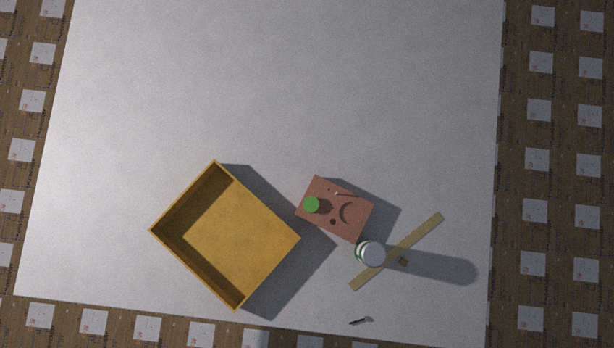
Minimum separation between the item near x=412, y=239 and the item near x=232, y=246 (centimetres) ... 15.1
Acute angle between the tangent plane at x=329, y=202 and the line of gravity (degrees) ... 89
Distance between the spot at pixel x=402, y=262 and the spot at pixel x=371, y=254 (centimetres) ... 15.0
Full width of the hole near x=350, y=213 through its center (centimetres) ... 5.1
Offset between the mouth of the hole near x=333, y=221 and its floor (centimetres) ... 0.9
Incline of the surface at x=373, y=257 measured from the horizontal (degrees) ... 0
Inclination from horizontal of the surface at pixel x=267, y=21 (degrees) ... 0
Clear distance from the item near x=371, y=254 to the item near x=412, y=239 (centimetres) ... 0.6
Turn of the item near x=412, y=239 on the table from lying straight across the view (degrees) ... 38
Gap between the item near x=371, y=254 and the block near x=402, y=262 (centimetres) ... 5.4
